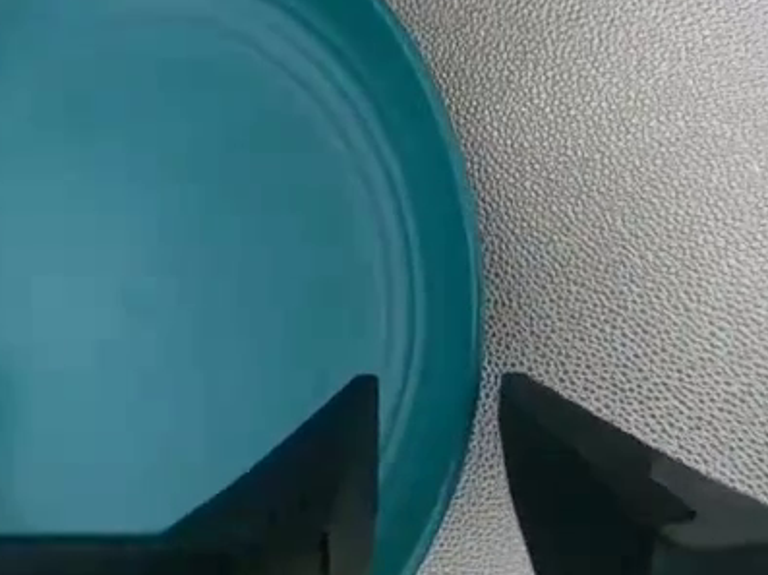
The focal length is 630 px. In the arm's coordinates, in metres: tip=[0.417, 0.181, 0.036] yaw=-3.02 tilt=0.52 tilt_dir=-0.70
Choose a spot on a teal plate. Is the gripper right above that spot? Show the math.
Teal plate: pixel (105, 248)
Spot straight below the gripper: (453, 385)
Error right in the picture ≈ -0.086 m
Error up in the picture ≈ 0.028 m
Picture right, in the arm's axes = (cos(yaw), sin(yaw)) = (cos(-3.02), sin(-3.02)) = (-0.993, -0.121)
Picture up, in the arm's axes = (-sin(yaw), cos(yaw)) = (0.121, -0.993)
Move = error right × picture right + error up × picture up = -0.086 × (-0.993, -0.121) + 0.028 × (0.121, -0.993) = (0.089, -0.017) m
Target = tip + move = (0.417, 0.181) + (0.089, -0.017) = (0.506, 0.164) m
Length of the move = √(0.089² + (-0.017)²) = 0.091 m
Lined up (within 0.02 m)? 0.091 ≥ 0.02, so no
